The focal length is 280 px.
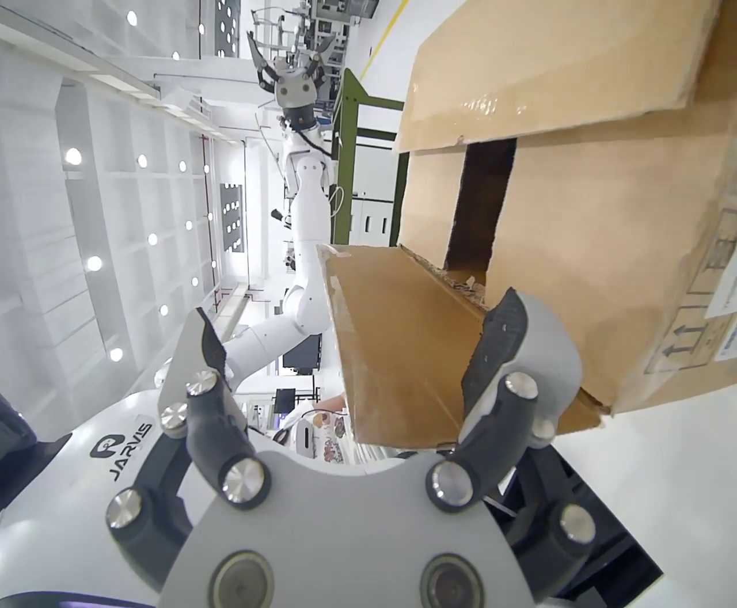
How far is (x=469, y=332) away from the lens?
188mm

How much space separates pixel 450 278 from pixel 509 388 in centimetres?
19.4

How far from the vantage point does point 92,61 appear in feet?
10.926

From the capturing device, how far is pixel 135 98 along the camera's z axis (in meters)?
4.445

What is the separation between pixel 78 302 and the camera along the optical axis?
3.929m

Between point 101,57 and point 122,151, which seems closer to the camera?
point 101,57

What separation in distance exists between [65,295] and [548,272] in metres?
5.650

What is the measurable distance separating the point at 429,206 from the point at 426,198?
0.014 m

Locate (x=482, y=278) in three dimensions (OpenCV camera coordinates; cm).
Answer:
(11.6, -1.3, 25.2)

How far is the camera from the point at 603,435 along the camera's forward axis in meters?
0.256

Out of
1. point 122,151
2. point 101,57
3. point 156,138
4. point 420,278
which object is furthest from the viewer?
point 156,138

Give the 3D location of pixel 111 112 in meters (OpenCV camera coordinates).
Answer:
(-3.950, -2.904, 4.086)

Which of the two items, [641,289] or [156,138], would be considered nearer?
[641,289]

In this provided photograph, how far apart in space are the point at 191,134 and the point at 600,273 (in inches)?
309.08

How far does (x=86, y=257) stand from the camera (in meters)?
4.060

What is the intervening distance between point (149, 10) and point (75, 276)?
180.00 inches

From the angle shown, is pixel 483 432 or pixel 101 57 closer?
pixel 483 432

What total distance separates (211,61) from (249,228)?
3.220 m

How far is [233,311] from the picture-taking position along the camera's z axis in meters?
6.723

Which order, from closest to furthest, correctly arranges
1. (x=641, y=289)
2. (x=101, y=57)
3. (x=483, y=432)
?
(x=483, y=432) < (x=641, y=289) < (x=101, y=57)

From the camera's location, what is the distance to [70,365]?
383.2 centimetres

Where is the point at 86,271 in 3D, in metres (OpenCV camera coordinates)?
(-4.270, -0.337, 4.099)

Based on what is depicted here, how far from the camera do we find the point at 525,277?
0.171m
